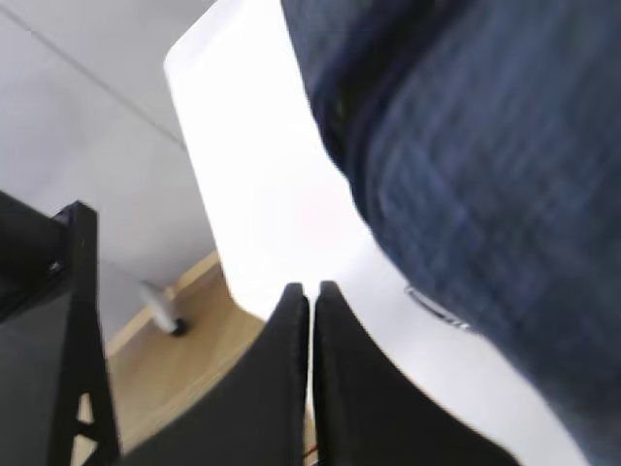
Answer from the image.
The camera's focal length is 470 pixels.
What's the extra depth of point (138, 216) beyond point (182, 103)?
by 60.4 cm

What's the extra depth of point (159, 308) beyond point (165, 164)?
by 25.3 cm

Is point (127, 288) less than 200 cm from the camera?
yes

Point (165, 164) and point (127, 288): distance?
Looks like 41.8 cm.

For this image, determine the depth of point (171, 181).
I'd say 106.7 cm.

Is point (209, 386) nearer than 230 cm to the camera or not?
yes

